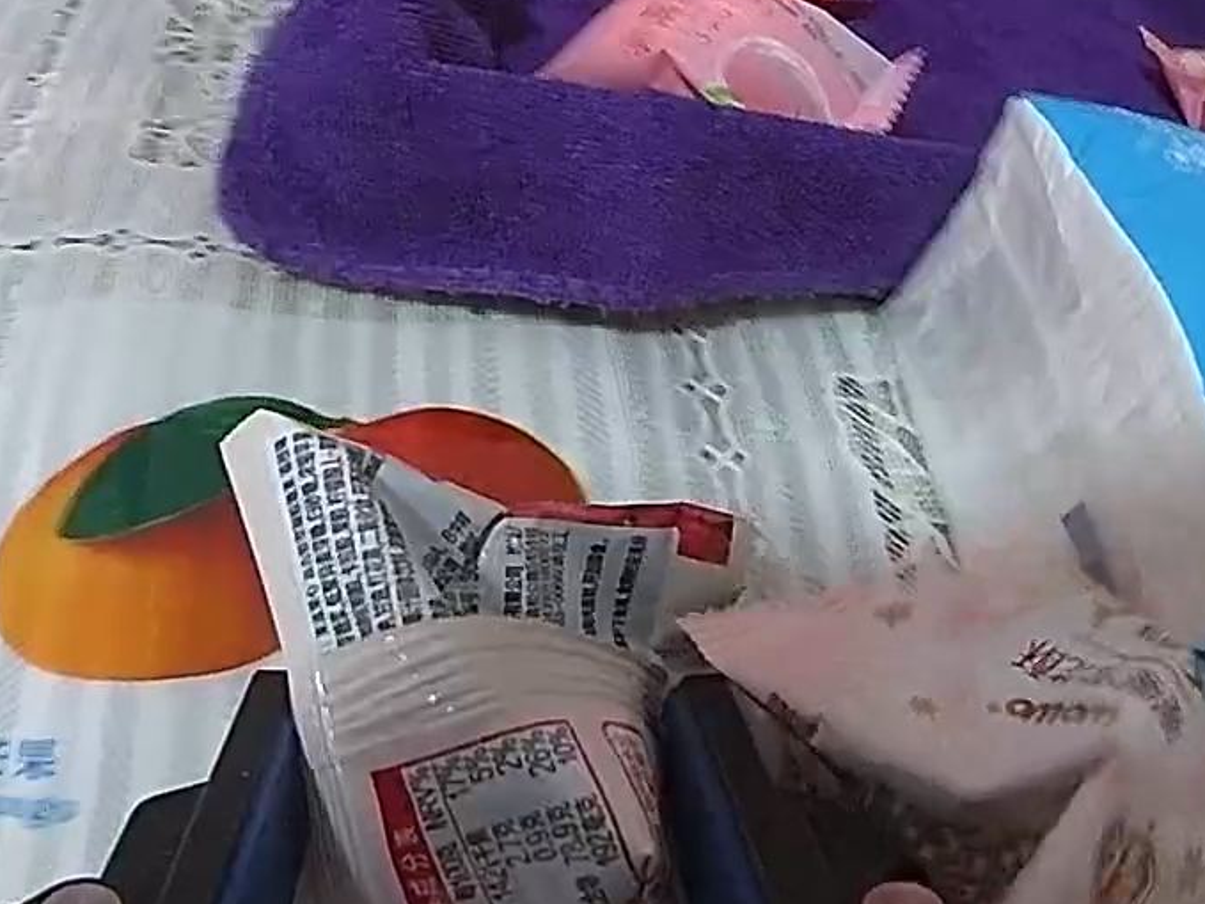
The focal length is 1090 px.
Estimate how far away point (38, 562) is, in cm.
13.7
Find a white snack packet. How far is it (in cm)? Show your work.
Location: (462, 647)
Edges: (303, 741), (651, 675)
Size in pixels = √((651 - 303)² + (741 - 675)²) = 354 px
True size ≈ 3.4 cm
Depth = focal length × true size / size in pixels = 1090 × 3.4 / 354 = 10.5 cm
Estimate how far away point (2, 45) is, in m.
0.213
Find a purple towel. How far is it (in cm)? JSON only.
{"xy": [401, 150], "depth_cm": 16.0}
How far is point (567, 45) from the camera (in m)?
0.207
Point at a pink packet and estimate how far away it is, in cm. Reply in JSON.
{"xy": [687, 29], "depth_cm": 19.1}
